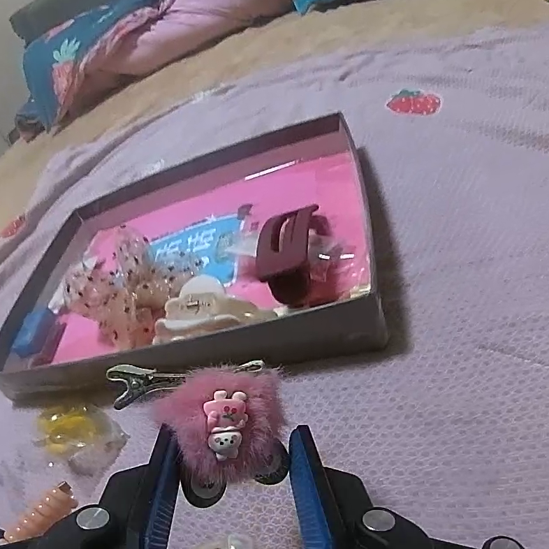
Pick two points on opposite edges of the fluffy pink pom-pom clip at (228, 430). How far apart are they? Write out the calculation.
Physical size ≈ 3.2 cm
Edge pixels: (207, 369), (244, 477)
Size in pixels = √((244 - 207)² + (477 - 369)²) = 114 px
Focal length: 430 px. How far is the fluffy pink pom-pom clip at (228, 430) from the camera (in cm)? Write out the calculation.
Depth = focal length · physical size / size in pixels = 430 · 3.2 / 114 = 12.1 cm
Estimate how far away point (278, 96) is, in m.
0.498
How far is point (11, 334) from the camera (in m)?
0.347
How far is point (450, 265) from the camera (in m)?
0.222
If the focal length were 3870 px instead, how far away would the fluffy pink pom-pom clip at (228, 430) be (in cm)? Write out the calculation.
Depth = focal length · physical size / size in pixels = 3870 · 3.2 / 114 = 108.6 cm
